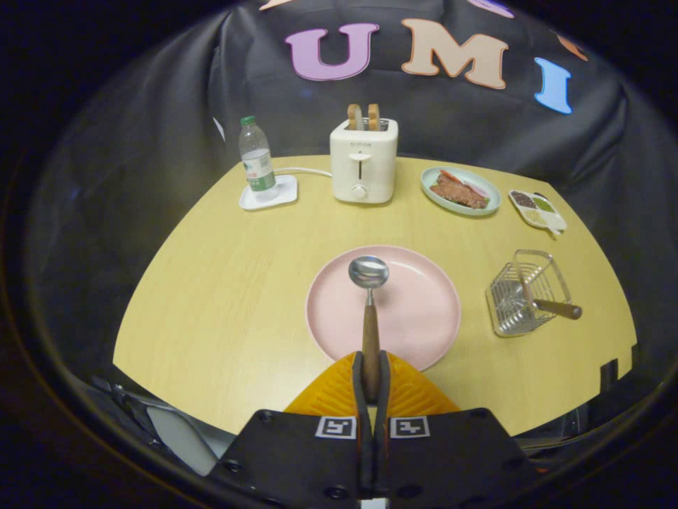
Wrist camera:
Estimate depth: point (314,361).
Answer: 10.3 in
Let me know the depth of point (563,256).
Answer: 13.4 in
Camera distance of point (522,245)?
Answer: 14.8 in
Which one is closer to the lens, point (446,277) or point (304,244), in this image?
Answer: point (446,277)
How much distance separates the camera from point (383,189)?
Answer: 16.9 in
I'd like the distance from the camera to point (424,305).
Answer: 11.7 in
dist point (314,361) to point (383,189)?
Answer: 14.3 in
